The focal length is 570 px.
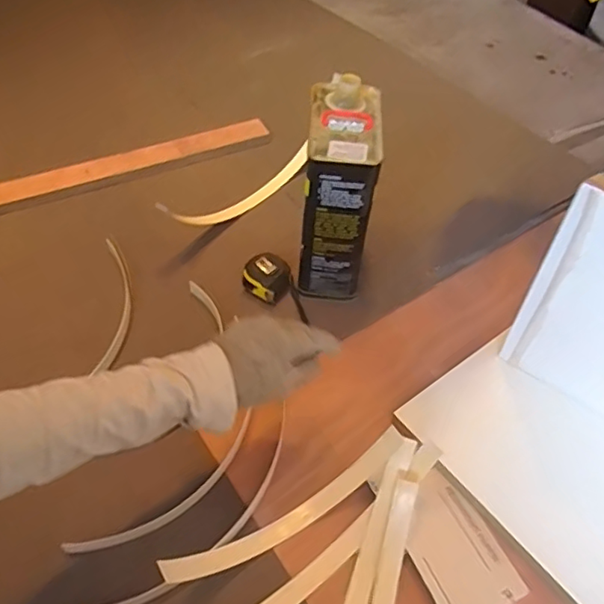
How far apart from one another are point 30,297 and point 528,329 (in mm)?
649

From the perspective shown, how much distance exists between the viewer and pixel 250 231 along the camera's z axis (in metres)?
0.947

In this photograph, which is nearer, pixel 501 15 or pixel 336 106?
pixel 336 106

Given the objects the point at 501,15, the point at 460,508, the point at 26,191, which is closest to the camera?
the point at 460,508

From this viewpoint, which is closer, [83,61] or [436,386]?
[436,386]

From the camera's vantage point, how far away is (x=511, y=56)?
1364mm

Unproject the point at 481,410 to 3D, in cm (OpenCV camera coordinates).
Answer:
(22.0, 13.3, 70.5)

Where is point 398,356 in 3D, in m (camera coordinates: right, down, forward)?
(0.130, 0.073, 0.768)

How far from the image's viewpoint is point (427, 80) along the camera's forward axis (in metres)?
1.239

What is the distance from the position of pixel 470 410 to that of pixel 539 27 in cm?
120.7

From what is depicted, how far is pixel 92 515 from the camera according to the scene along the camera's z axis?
0.613 meters

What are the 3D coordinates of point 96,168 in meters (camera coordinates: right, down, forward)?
(-0.350, -0.227, 0.974)

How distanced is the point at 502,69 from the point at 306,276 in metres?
0.855

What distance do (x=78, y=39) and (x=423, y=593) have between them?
4.285 feet

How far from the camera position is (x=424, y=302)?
85.0 cm

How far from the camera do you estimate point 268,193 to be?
3.238 ft

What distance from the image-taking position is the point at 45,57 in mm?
1340

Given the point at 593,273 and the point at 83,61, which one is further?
the point at 83,61

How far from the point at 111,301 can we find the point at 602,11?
2075 millimetres

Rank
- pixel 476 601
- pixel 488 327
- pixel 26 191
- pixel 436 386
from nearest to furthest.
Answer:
pixel 476 601 < pixel 436 386 < pixel 488 327 < pixel 26 191

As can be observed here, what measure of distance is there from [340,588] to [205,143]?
775mm

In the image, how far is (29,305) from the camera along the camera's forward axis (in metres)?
0.777

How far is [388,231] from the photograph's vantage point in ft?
3.231
